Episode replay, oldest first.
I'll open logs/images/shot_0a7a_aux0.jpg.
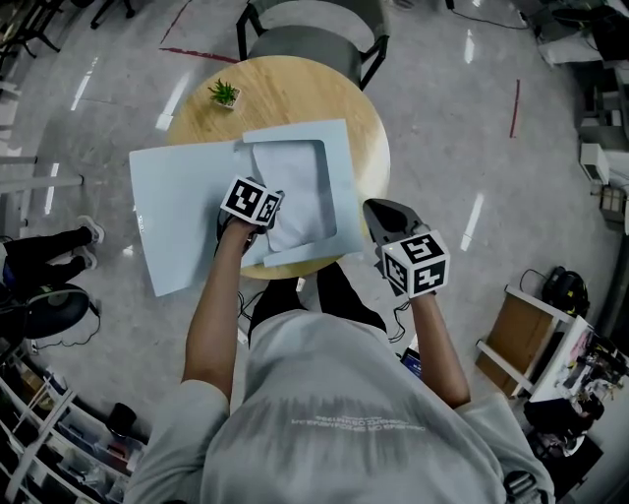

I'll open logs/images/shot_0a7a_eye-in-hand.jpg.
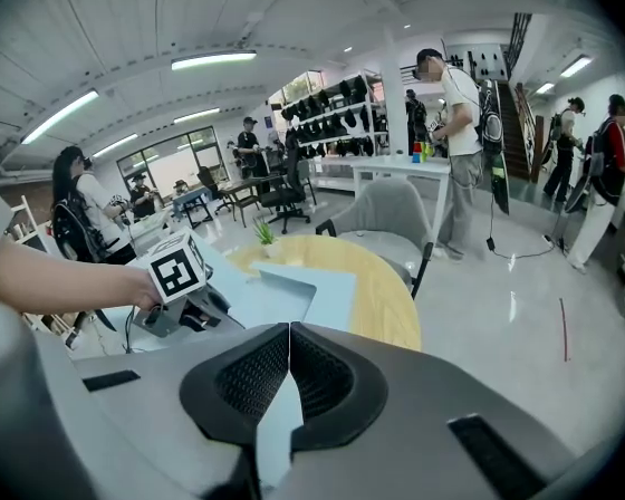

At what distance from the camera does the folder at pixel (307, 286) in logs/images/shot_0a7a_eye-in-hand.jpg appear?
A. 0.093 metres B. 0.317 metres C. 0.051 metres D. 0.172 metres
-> B
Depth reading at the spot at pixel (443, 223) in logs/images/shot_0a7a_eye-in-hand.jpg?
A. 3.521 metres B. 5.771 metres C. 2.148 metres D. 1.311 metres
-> D
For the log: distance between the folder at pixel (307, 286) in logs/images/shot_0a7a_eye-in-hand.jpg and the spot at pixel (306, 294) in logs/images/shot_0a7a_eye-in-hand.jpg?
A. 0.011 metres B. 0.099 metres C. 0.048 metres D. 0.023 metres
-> D
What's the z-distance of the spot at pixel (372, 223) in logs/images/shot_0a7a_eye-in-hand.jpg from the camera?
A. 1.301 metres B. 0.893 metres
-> B
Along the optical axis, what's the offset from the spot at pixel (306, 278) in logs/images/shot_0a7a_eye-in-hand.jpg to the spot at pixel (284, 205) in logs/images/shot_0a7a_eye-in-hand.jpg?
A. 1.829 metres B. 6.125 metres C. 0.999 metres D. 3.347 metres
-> A
